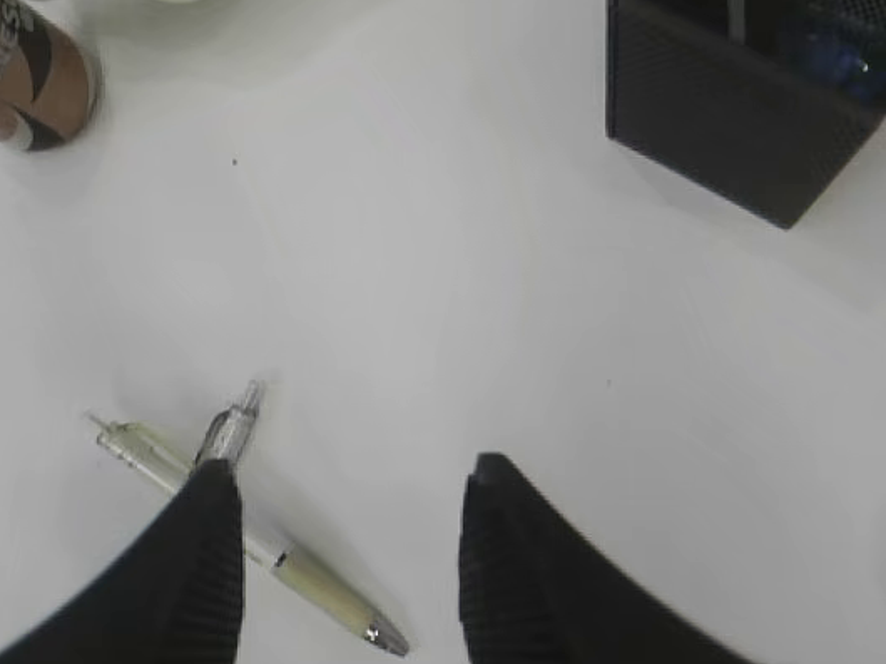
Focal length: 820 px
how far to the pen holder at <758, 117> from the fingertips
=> 0.162 m
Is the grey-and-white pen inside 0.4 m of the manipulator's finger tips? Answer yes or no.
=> Yes
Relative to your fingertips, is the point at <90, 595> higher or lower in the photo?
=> Lower
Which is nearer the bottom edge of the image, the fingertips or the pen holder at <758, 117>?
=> The fingertips
